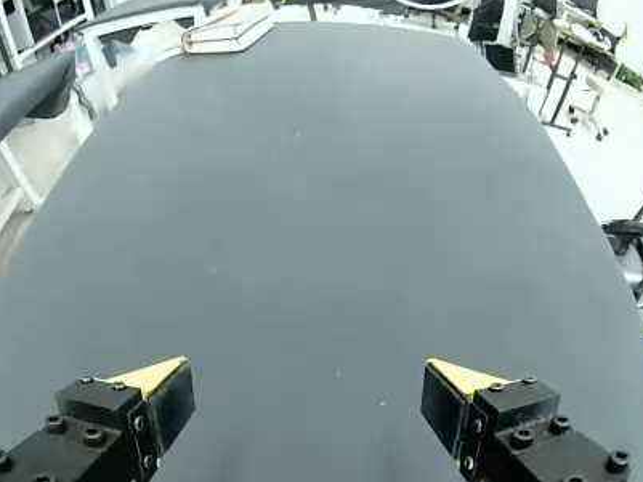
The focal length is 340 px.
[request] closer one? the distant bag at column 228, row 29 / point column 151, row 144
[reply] point column 151, row 144
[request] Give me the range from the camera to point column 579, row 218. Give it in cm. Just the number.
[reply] 32.5
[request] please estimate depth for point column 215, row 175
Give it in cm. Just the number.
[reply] 34.8
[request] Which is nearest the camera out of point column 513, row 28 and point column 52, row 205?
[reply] point column 52, row 205
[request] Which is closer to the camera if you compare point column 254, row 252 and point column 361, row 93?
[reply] point column 254, row 252
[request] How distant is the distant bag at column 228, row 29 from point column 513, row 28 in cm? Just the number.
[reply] 178.4
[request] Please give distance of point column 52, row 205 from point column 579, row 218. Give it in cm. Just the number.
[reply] 64.8
